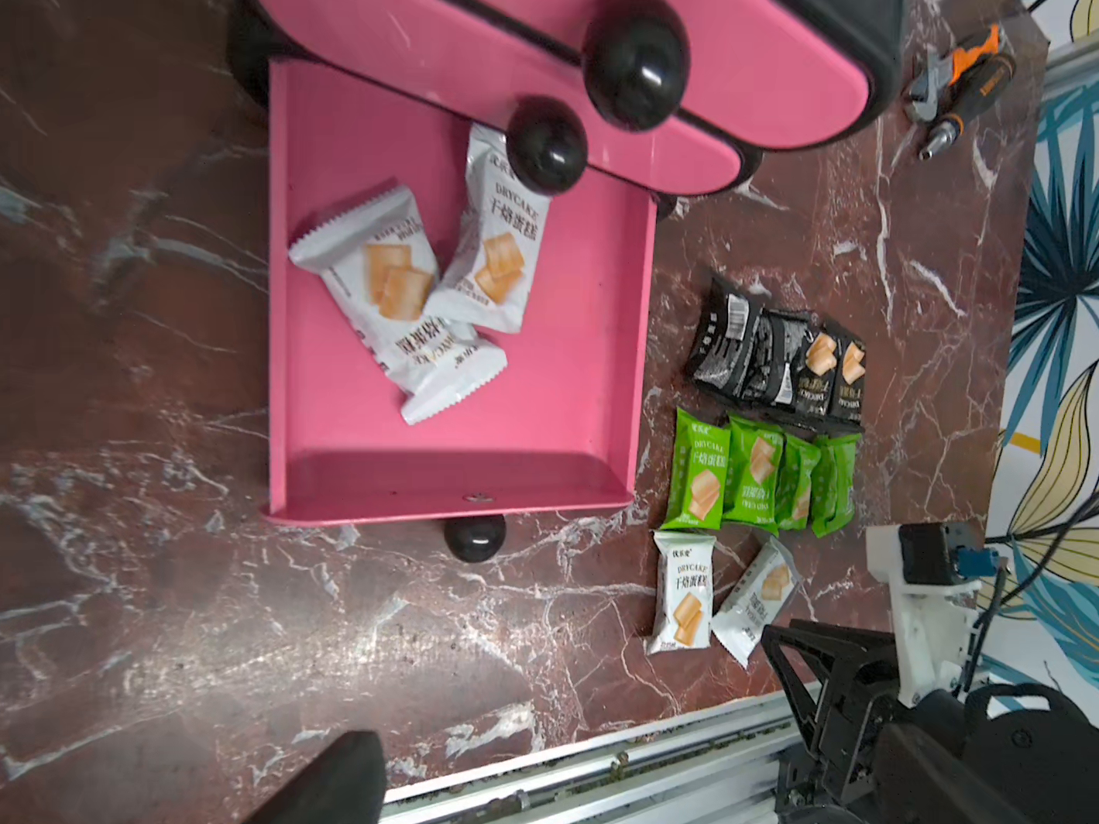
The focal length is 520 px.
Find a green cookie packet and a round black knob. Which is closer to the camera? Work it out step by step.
Green cookie packet: pixel (833, 509), depth ≈ 44.0 cm
Round black knob: pixel (637, 55), depth ≈ 13.6 cm
Depths: 13.6 < 44.0
Answer: round black knob
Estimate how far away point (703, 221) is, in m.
0.36
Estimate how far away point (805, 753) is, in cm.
46.1
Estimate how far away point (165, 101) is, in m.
0.20
